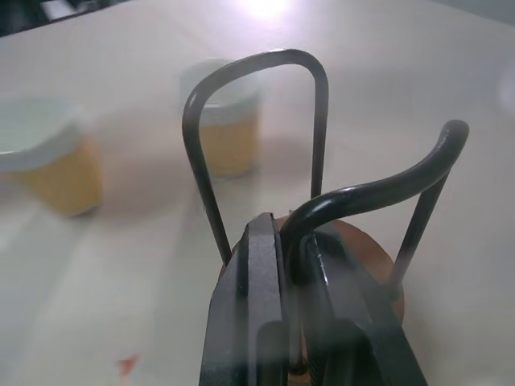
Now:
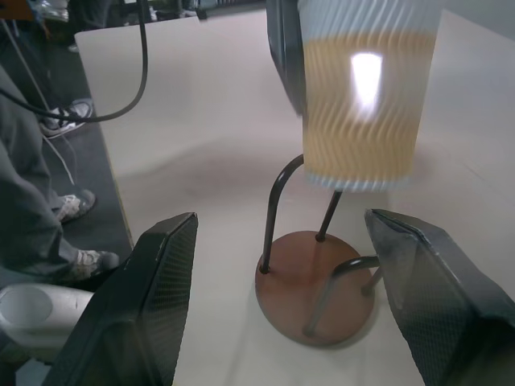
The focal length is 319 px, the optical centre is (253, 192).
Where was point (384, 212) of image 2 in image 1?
on the gripper
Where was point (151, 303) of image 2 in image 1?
on the gripper
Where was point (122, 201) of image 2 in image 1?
out of view
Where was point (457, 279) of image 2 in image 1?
on the gripper
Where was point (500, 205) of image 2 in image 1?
hidden
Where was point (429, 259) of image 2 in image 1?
on the gripper
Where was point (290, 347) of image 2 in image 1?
out of view
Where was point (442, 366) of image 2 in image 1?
on the gripper
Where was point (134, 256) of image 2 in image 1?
on the gripper
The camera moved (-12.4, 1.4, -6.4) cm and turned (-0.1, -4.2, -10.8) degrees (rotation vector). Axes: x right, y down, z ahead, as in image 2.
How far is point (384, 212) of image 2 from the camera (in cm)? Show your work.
Match in image 1: it moves with the camera, so can't triangulate
Depth by eye ≈ 9.6 cm
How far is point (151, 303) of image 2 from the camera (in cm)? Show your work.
Match in image 1: it moves with the camera, so can't triangulate
Depth by eye ≈ 6.2 cm
